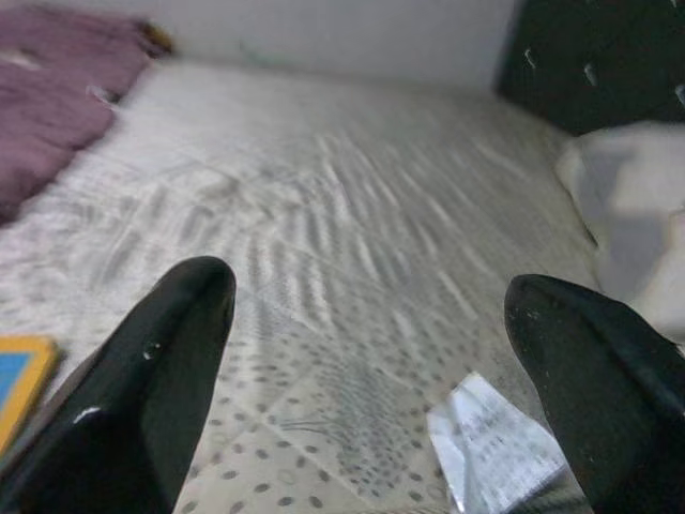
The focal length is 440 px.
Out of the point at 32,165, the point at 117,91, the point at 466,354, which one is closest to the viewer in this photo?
the point at 466,354

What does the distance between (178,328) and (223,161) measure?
25.50 inches

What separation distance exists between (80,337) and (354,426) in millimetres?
224

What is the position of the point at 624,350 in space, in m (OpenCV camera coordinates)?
(0.042, 0.014, 0.066)

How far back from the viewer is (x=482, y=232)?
59.7 centimetres

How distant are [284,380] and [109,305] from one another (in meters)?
0.171

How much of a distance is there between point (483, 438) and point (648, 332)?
0.799 feet

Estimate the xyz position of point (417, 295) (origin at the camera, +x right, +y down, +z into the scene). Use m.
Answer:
(0.073, 0.038, 0.447)

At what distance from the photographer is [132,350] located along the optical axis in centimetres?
6.3

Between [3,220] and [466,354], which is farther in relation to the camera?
[3,220]

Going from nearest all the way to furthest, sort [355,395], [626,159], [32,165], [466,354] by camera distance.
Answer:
1. [355,395]
2. [466,354]
3. [32,165]
4. [626,159]

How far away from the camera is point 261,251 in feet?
1.566

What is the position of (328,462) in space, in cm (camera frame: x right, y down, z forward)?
(-1.2, 13.2, 28.0)

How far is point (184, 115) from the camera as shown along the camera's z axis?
2.718 feet

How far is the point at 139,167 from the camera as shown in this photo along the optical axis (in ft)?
2.017

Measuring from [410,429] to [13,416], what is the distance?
0.840ft

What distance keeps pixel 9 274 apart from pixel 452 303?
0.417 m

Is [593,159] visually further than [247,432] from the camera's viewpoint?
Yes

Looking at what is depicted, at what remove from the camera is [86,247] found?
44.0cm

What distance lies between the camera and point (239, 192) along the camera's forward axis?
591mm

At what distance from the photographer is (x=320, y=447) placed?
0.945 ft

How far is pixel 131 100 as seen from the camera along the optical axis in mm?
859

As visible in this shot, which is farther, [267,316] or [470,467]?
[267,316]
